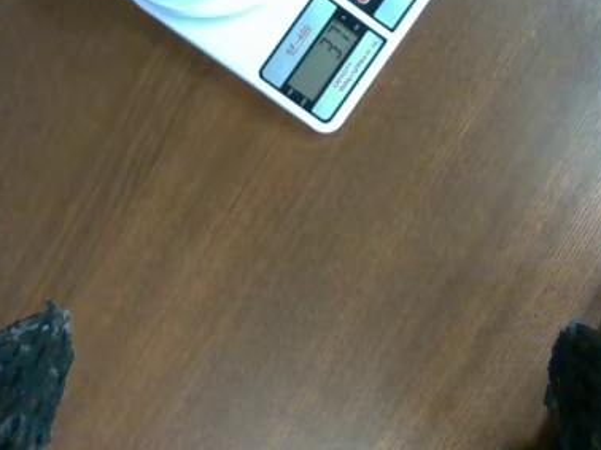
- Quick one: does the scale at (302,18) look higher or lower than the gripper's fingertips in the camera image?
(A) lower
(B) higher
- (B) higher
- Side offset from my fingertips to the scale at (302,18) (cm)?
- 1.0 centimetres to the left
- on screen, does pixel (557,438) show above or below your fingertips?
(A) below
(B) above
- (A) below
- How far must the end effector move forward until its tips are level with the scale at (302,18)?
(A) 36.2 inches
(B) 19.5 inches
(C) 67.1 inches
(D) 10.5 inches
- (D) 10.5 inches
